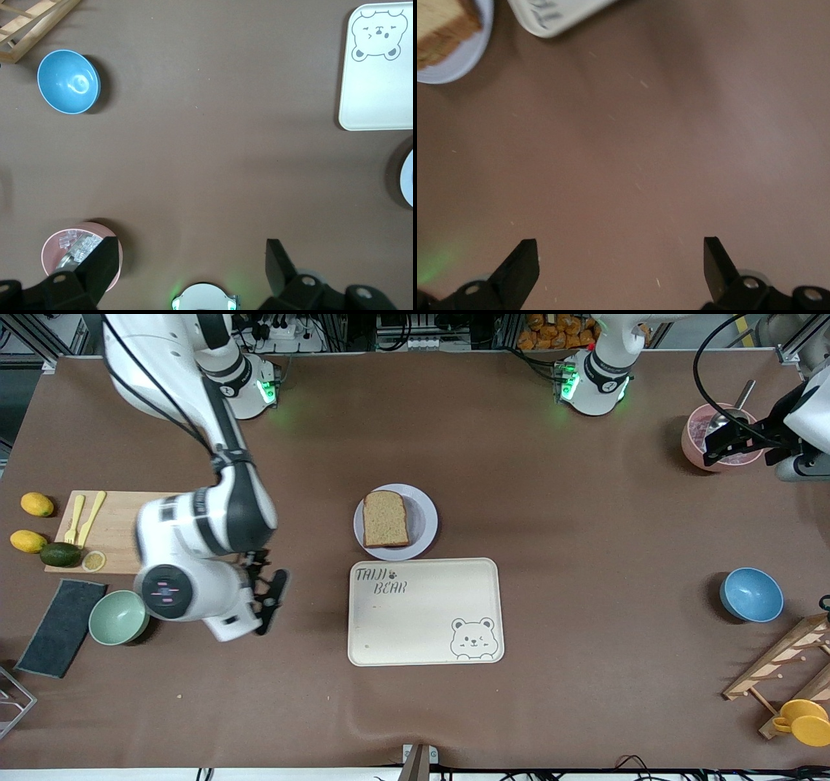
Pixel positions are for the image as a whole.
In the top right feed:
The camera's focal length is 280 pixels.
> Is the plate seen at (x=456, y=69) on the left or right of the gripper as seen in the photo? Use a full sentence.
To grasp the plate seen at (x=456, y=69), the jaws have to slide left.
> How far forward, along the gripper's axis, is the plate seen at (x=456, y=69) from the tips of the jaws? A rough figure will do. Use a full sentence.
Only counting the approach direction, the plate seen at (x=456, y=69) is forward of the fingertip plane by 21 cm.
